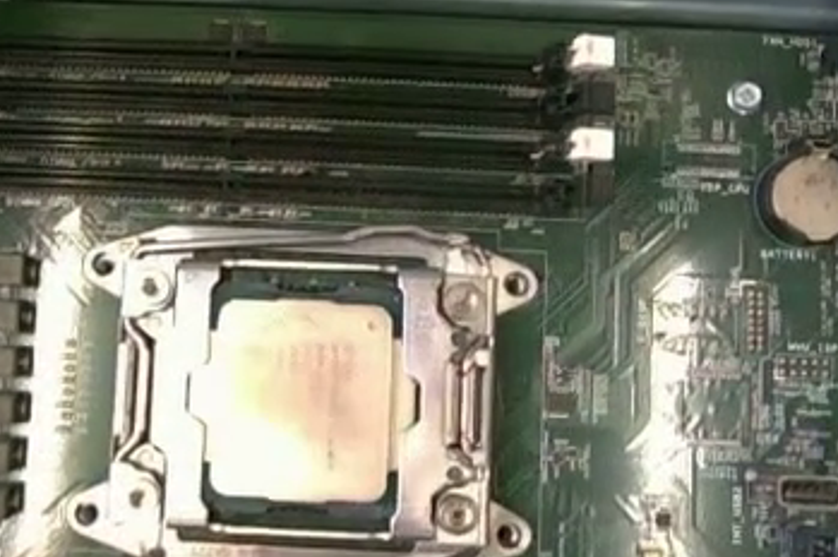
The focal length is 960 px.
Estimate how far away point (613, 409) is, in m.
0.214
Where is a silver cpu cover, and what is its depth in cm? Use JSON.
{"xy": [303, 375], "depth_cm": 20.7}
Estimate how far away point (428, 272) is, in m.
0.211
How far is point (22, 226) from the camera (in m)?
0.219
